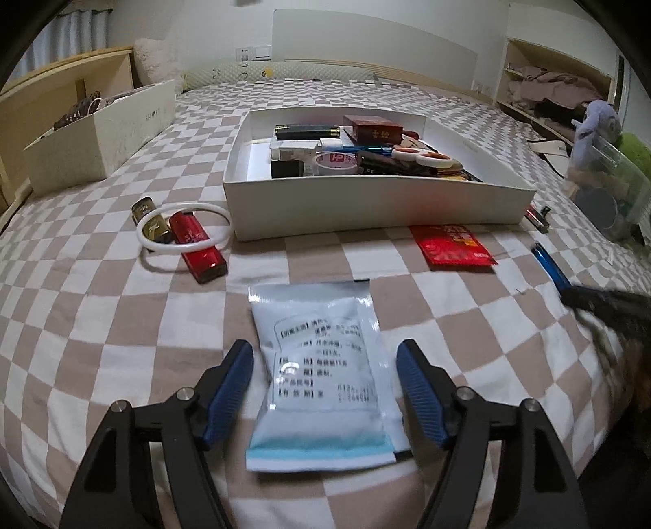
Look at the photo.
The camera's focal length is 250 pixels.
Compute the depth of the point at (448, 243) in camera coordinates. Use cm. 18.0
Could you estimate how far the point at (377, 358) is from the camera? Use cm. 11.6
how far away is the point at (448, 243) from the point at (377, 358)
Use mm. 118
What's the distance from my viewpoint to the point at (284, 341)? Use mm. 111
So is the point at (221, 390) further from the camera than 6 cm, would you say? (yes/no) Yes.
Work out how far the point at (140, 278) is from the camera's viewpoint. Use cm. 13.9
